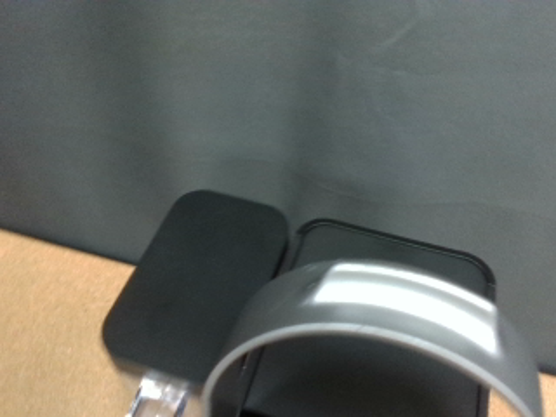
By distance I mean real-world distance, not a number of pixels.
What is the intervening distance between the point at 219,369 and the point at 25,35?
0.410 meters

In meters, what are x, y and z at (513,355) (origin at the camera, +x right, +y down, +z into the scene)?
(0.069, 0.045, 0.163)

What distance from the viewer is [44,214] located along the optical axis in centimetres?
65.6

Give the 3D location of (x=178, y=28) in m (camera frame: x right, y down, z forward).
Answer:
(-0.086, -0.142, 0.425)

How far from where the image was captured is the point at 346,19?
1.270 feet

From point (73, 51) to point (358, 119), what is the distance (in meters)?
0.254

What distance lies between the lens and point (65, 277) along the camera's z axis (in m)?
0.650

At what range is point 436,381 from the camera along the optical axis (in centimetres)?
26.6

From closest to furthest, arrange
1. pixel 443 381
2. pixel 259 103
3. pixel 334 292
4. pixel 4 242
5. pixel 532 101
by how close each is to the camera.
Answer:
pixel 334 292
pixel 443 381
pixel 532 101
pixel 259 103
pixel 4 242

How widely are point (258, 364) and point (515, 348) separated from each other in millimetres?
139

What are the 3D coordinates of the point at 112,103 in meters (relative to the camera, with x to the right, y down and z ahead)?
(-0.162, -0.097, 0.496)

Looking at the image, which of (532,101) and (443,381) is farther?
(532,101)

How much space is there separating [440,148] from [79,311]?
0.444 m

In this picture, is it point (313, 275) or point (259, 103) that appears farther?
point (259, 103)

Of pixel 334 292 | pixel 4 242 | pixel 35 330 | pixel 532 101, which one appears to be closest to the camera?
pixel 334 292

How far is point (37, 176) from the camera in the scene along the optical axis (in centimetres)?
60.8

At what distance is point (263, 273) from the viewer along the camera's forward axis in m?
0.303

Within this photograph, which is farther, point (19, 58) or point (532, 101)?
point (19, 58)

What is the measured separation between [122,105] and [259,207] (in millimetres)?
229

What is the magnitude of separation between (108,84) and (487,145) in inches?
13.08

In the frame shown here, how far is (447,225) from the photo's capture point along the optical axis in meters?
0.501

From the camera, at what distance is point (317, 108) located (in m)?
0.443

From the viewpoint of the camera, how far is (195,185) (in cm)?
54.1
